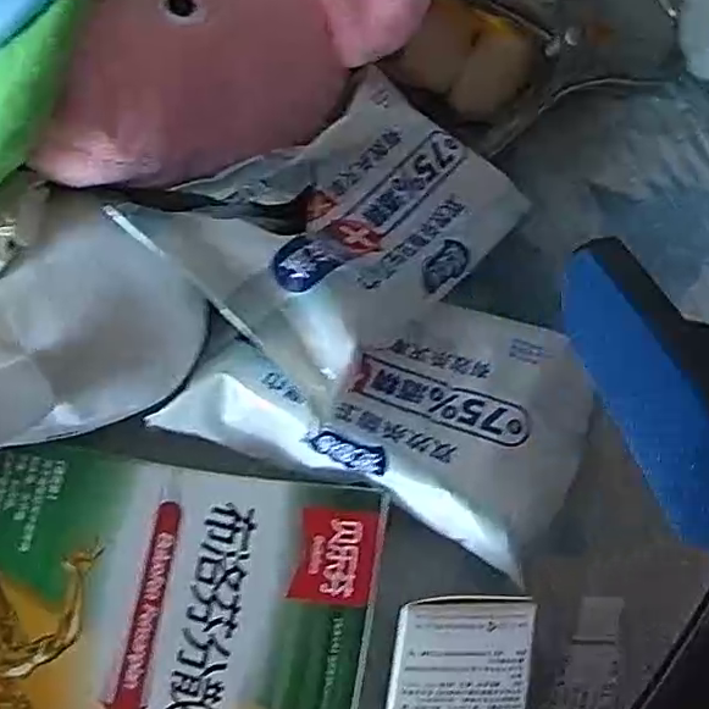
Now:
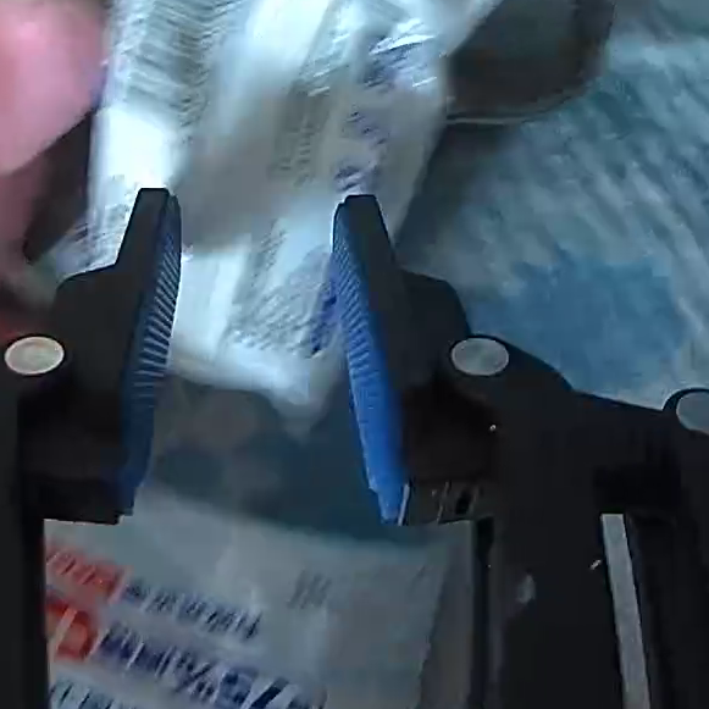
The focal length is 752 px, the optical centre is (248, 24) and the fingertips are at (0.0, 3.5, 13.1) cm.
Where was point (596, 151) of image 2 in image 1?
[699, 120]
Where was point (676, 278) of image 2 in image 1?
out of view
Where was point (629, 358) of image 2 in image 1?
out of view
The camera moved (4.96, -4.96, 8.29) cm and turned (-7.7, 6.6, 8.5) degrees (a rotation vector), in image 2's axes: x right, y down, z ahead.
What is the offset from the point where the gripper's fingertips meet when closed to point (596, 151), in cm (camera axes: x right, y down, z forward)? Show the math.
Match in image 1: (699, 120)
Lens distortion: noticeable, but triangulation still works here
Corrected for the turn = (699, 120) rotated by (7.7, -6.6, -8.5) degrees = (589, -41)
Parallax in y = -41 - 151 = -192 px
Pixels from centre = -41 - 24 = -65 px
Depth = (focal length * move down - pixels from centre * move ahead) / parallax = (752 * (-4.96) - (-65) * 8.29) / (-192) = (-3729.92 - (-538.85)) / (-192) = -3191.07 / (-192) = 16.6 cm
Right of the camera ≈ 8.4 cm
Down from the camera ≈ 3.1 cm
From the fingertips = (right, down, depth) - fingertips = (8.4, 3.1, 16.6) - (0.0, 3.5, 13.1) = (8.4, -0.4, 3.5) cm
Would the fingertips close on that exact spot? no
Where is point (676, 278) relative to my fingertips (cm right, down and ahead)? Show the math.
Match in image 1: out of view, so can't triangulate
Depth ≈ 14.0 cm
Right of the camera ≈ 9.5 cm
Down from the camera ≈ 5.6 cm
From the fingertips = (right, down, depth) - fingertips = (9.5, 5.6, 14.0) - (0.0, 3.5, 13.1) = (9.5, 2.1, 0.9) cm
Would the fingertips close on that exact spot? no
